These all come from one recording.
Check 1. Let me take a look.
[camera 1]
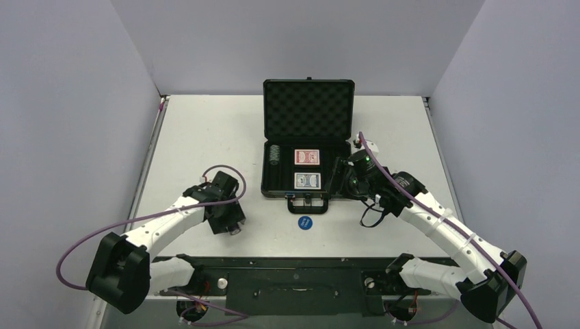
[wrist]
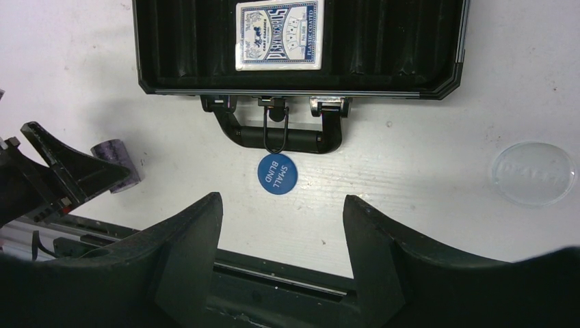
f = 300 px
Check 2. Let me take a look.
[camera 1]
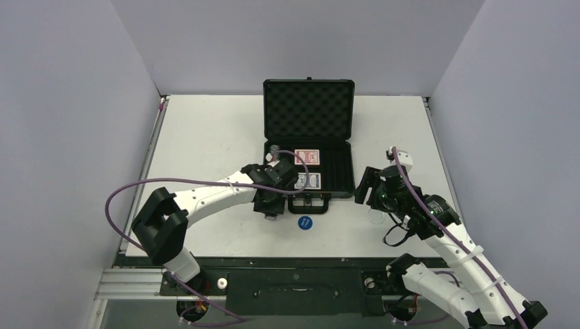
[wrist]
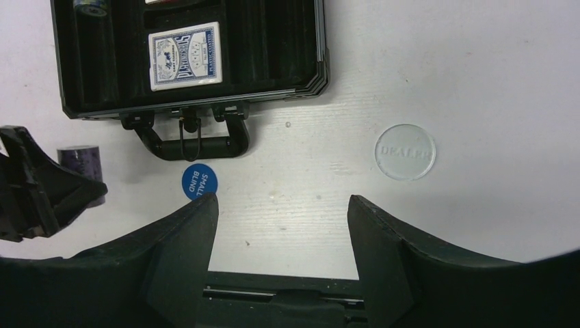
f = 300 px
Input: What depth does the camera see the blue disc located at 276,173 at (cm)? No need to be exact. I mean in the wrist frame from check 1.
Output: about 34 cm
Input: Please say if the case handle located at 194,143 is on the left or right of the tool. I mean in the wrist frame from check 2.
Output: left
